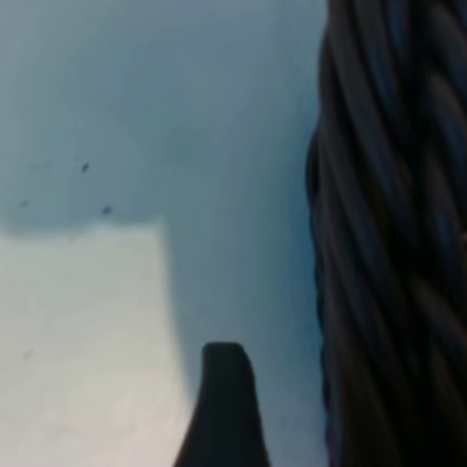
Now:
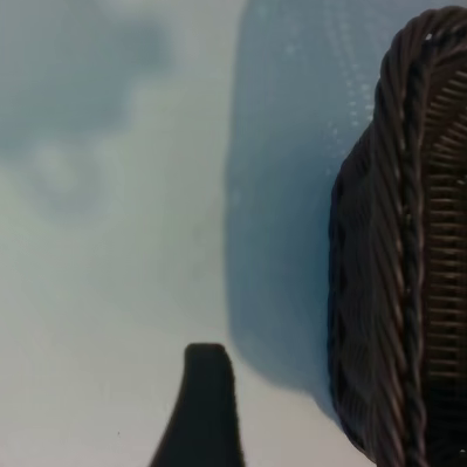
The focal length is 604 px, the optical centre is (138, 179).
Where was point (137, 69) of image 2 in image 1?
out of view
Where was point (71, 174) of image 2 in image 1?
out of view
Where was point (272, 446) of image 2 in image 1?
out of view
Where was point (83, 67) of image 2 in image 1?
out of view
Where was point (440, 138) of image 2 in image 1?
out of view
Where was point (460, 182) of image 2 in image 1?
out of view
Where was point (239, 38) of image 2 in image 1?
out of view
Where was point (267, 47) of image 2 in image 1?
out of view
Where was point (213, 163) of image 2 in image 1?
out of view
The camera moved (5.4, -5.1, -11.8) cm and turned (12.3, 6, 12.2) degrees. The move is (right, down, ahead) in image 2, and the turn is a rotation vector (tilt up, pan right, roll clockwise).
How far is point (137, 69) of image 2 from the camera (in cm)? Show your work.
Match in image 1: out of view, so can't triangulate
Estimated depth ≈ 23.8 cm
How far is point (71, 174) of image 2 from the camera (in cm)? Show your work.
Match in image 1: out of view, so can't triangulate
Estimated depth ≈ 23.1 cm
